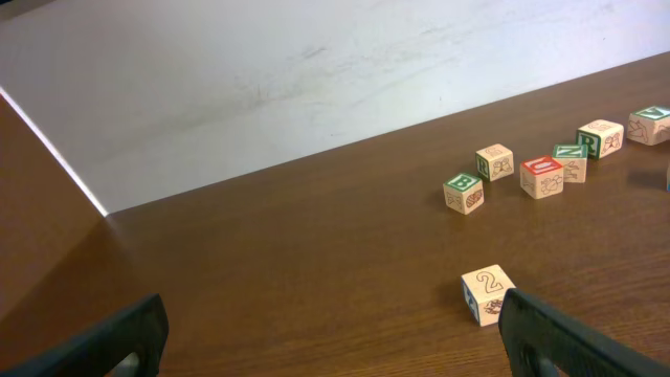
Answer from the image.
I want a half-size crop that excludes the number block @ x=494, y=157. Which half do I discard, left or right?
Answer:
right
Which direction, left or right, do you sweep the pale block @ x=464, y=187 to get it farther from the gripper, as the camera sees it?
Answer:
right
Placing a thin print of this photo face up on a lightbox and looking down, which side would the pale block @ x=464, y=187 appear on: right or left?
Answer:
right
